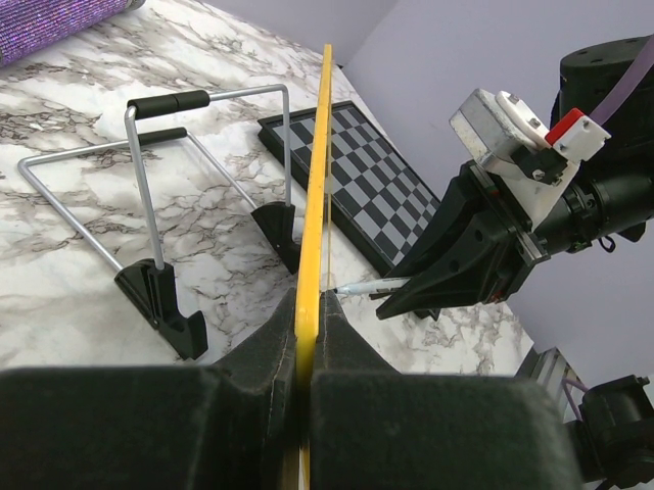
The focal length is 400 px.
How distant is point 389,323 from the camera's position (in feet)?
1.461

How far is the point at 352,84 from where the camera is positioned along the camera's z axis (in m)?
0.920

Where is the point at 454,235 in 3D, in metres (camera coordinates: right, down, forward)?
(0.084, -0.010, 0.271)

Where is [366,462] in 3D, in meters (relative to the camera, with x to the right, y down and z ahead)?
(0.003, 0.016, 0.030)

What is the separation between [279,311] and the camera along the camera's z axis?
121mm

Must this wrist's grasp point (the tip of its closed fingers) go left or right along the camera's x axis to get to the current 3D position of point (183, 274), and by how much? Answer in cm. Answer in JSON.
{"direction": "left", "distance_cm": 10.4}

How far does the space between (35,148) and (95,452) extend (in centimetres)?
32.4

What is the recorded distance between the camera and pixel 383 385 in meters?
0.034

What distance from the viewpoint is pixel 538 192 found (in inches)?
8.62

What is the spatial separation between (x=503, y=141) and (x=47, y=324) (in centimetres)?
26.1

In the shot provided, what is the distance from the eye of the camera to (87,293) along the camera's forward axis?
0.806 feet

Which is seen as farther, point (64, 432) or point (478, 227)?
point (478, 227)

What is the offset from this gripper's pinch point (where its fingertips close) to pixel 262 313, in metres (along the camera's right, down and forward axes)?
(-0.050, 0.034, 0.182)

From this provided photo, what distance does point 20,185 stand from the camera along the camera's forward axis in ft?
0.844

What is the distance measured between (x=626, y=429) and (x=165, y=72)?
60.6 centimetres

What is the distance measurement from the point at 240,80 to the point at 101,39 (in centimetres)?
18.1

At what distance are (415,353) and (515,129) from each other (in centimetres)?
30.7

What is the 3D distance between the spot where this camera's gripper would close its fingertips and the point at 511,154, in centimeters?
12.6

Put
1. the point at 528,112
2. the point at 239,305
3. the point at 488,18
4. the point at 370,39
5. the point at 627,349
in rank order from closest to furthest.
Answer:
the point at 528,112
the point at 239,305
the point at 627,349
the point at 488,18
the point at 370,39

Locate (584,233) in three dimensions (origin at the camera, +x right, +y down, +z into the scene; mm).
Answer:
(168, -11, 262)

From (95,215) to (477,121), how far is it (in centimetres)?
25.6

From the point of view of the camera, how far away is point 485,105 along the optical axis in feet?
0.654

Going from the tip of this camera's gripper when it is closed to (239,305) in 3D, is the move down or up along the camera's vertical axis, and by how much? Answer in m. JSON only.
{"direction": "down", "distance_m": 0.026}

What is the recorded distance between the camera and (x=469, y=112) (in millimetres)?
208

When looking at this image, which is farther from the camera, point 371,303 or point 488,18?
point 488,18

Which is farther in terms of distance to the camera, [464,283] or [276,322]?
[464,283]

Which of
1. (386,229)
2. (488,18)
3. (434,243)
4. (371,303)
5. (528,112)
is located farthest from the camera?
(488,18)
